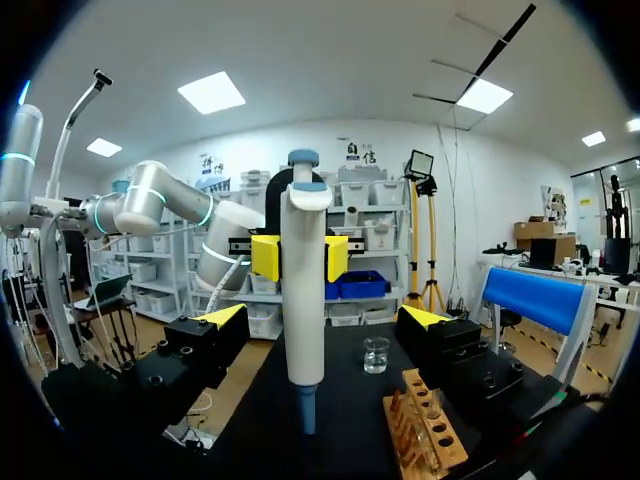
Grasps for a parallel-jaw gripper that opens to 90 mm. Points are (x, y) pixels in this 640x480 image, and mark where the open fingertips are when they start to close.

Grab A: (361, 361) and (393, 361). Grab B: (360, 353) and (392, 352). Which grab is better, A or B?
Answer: B

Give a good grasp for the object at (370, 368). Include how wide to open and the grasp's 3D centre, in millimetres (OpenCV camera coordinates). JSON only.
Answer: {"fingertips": [[359, 351], [392, 352]], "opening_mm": 84, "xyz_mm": [130, 297, 462]}

